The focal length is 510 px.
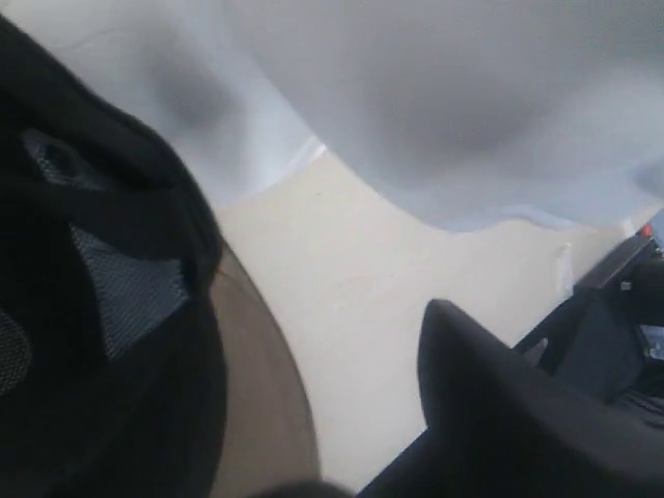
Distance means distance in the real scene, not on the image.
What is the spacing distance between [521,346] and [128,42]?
0.389 metres

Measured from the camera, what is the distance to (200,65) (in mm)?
308

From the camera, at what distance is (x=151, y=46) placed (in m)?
0.297

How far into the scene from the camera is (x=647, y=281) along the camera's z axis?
500 millimetres

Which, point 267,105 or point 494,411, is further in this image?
point 267,105

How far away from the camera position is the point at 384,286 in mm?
370

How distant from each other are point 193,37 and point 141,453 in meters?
0.281

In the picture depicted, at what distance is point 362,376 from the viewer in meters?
0.356

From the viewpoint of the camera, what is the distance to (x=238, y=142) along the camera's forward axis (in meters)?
0.317

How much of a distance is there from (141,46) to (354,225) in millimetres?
174

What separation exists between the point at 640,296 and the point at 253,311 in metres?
0.400

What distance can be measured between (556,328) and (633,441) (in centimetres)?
45.1

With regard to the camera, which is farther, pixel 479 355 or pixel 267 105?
pixel 267 105

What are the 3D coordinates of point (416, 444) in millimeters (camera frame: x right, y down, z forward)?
(63, 161, 377)

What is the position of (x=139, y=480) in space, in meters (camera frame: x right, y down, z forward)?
(-0.026, 0.035, 0.070)

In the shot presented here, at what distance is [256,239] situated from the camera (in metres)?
0.321

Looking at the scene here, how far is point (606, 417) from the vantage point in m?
0.074

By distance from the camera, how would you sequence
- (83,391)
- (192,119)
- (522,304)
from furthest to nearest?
(522,304) → (192,119) → (83,391)

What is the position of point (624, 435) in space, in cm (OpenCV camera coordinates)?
(3.8, 2.7, 6.7)

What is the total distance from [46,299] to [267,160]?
14.9 cm

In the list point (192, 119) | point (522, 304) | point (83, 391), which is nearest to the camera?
point (83, 391)

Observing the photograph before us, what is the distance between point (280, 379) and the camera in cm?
32.4
